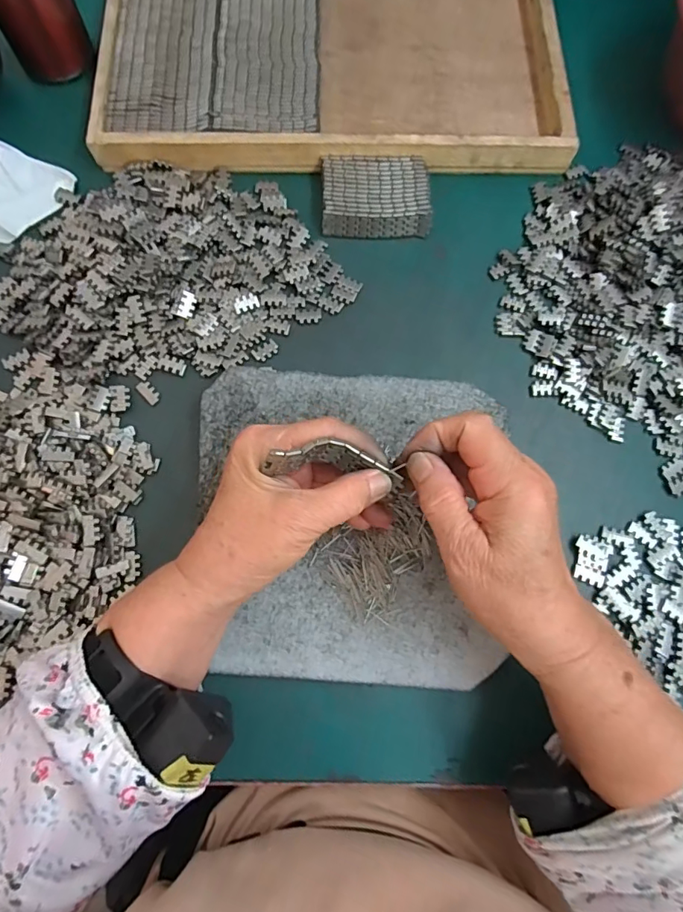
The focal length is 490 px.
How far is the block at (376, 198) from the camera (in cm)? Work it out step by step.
Opposite edges: (322, 198), (430, 198)
Real size ≈ 9.0 cm
Size in the image = 430 - 322 = 108 px
Depth = focal length * real size / size in the image = 490 * 9.0 / 108 = 40.8 cm
